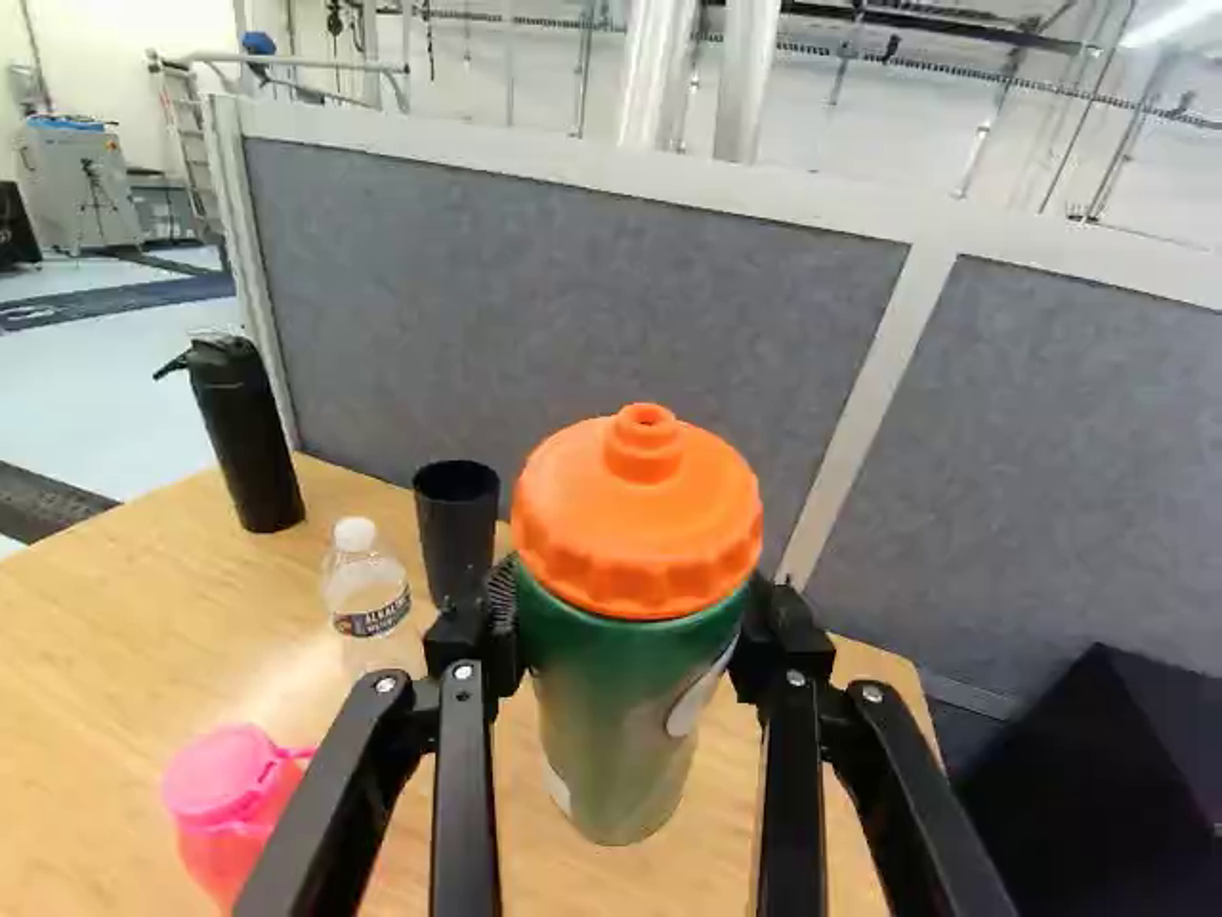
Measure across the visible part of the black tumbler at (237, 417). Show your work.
Actual size: about 24.6 cm
Endpoints: (192, 342), (299, 521)
Size in pixels = sqrt((299 - 192)^2 + (521 - 342)^2) = 209 px
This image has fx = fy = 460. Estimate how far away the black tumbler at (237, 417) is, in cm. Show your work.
Distance = focal length * actual size / size in pixels = 460 * 24.6 / 209 = 54.1 cm
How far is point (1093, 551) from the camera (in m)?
0.499
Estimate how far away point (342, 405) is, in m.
0.732
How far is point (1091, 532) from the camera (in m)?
0.492
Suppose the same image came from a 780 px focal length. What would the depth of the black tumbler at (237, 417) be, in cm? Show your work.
Distance = focal length * actual size / size in pixels = 780 * 24.6 / 209 = 91.8 cm
